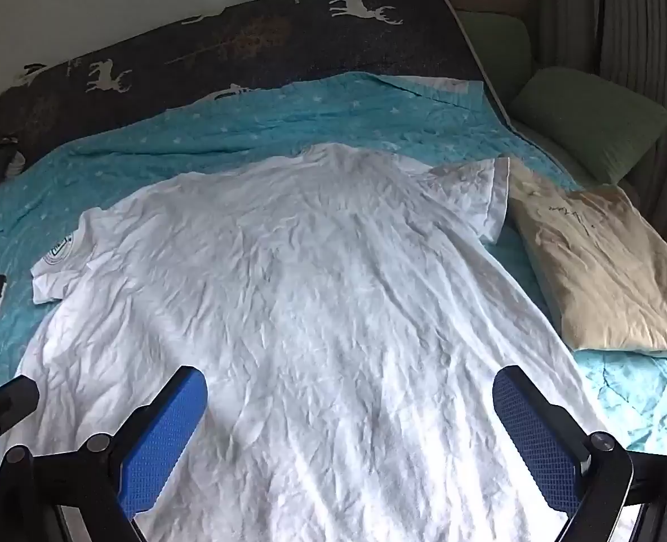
Calculate the distance from the spot at 441,349 to the spot at 304,123. Give it in centimetres. Number only.
71.3
From this vantage point, how far off is the spot at 304,123 (centimetres)? Number only.
78.7
I wonder if the spot at 298,243 is further away from the camera than the spot at 441,349.
Yes.
Is the spot at 626,261 or the spot at 324,356 the nearer one?
spot at 324,356
For this photo, is the spot at 158,306 or the spot at 481,323 closer to the camera?
spot at 481,323
